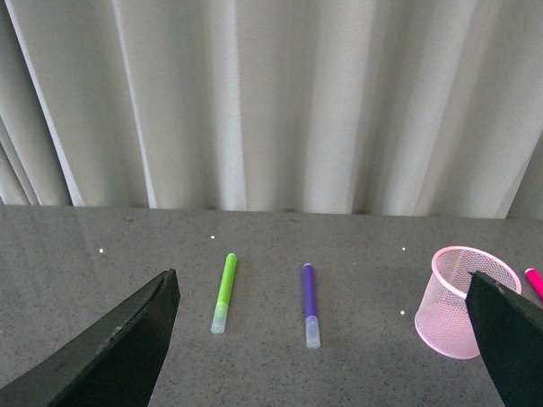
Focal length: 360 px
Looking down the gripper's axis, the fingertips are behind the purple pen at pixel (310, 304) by 257 mm.
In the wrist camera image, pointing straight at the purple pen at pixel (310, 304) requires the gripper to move down.
